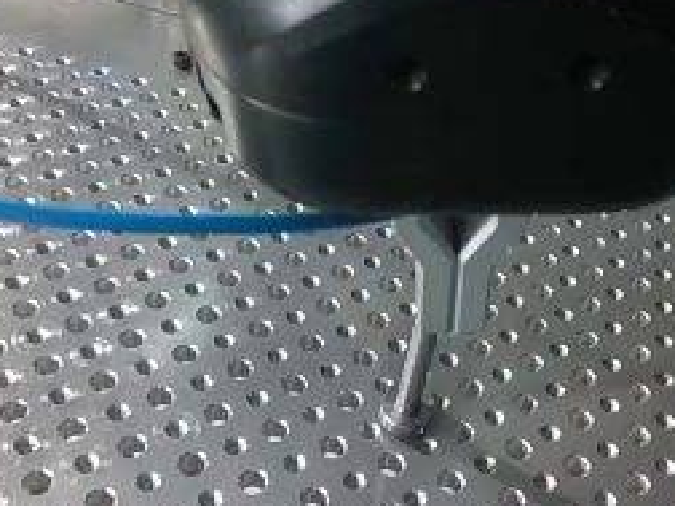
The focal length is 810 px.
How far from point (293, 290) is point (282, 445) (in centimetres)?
7.0

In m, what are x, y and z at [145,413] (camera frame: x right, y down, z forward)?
(-0.062, 0.053, 0.270)

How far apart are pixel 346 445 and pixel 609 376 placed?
0.345 feet

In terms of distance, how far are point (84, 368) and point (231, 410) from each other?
52 millimetres

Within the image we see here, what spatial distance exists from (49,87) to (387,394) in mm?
232

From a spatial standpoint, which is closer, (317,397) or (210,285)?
(317,397)

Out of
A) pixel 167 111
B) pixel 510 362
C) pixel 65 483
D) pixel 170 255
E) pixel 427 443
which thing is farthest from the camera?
pixel 167 111

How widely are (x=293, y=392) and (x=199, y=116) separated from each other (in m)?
0.16

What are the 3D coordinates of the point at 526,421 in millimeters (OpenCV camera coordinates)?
(66, 59, 281)

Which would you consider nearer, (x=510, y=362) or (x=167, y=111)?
(x=510, y=362)

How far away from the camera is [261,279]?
0.32 metres

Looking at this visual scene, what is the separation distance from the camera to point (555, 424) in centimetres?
28.2

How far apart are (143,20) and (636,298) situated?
0.30m

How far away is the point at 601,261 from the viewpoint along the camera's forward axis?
347mm

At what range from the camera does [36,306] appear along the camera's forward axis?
11.87 inches

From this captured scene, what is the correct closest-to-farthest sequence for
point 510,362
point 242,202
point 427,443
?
point 427,443 < point 510,362 < point 242,202

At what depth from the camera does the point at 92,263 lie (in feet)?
1.06

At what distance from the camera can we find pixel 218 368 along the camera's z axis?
287 mm

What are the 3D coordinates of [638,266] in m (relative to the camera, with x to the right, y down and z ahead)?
(0.131, 0.006, 0.347)

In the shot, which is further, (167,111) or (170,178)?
(167,111)

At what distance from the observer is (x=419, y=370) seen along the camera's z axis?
0.26 meters

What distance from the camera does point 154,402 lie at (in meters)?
0.28

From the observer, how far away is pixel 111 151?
1.212 ft
